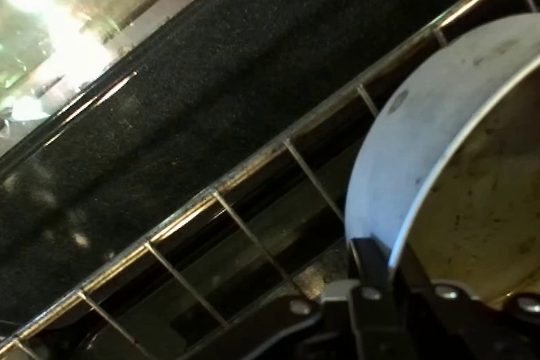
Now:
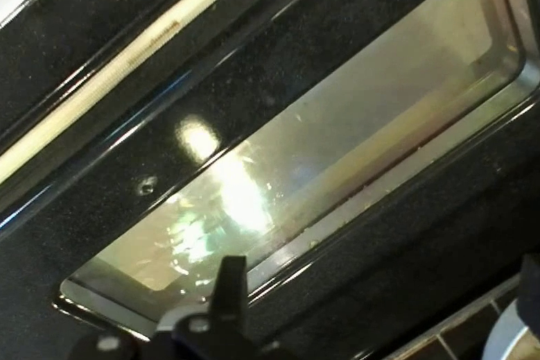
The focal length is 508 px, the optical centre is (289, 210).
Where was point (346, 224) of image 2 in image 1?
[170, 20]
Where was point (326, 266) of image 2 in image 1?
[149, 84]
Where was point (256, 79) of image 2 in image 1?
out of view
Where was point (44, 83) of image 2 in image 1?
out of view
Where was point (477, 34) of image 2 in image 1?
out of view
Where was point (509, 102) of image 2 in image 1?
out of view
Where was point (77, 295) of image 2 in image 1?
out of view
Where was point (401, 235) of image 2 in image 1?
[249, 42]
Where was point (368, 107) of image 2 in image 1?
out of view
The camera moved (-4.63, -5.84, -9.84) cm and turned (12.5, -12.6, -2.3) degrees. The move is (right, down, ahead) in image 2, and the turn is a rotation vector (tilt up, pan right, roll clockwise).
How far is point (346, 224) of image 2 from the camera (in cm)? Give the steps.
In image 1: (170, 20)
Lens distortion: small
With the camera's turn undone = (170, 20) rotated by (-12.5, 12.6, 2.3) degrees = (292, 140)
Parallax in y = 140 − 224 = -84 px
Pixels from centre = 140 − 210 = -70 px
Depth = (focal length × move down − pixels from centre × move ahead) / parallax = (508 × (-5.84) − (-70) × (-9.84)) / (-84) = (-2966.72 − 688.8) / (-84) = -3655.52 / (-84) = 43.5 cm
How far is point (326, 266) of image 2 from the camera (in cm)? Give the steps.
In image 1: (149, 84)
Lens distortion: small
With the camera's turn undone = (149, 84) rotated by (-12.5, 12.6, 2.3) degrees = (269, 197)
Parallax in y = 197 − 266 = -69 px
Pixels from centre = 197 − 210 = -13 px
Depth = (focal length × move down − pixels from centre × move ahead) / parallax = (508 × (-5.84) − (-13) × (-9.84)) / (-69) = (-2966.72 − 127.92) / (-69) = -3094.64 / (-69) = 44.8 cm
